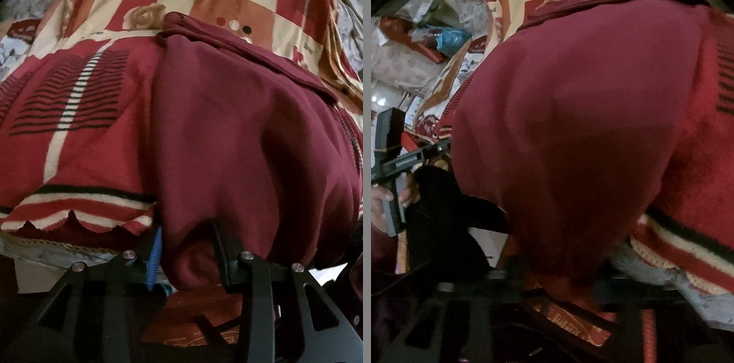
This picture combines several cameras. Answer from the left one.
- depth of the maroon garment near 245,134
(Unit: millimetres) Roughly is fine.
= 140
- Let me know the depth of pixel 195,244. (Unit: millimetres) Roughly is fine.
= 116
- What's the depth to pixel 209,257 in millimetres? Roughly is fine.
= 116
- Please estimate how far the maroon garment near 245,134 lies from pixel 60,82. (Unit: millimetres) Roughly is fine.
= 203
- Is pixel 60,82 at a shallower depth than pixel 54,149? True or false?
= False
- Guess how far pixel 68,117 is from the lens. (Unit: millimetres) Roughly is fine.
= 122
